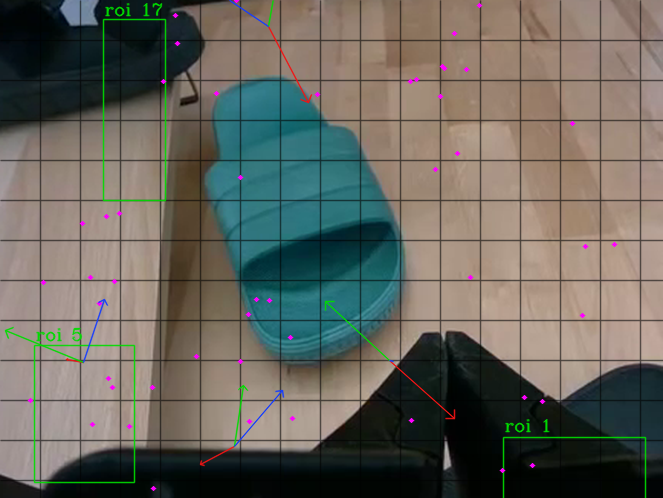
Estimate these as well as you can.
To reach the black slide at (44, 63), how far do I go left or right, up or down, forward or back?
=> The fingertips need to go 27.7 cm left, 7.6 cm up and 30.0 cm forward.
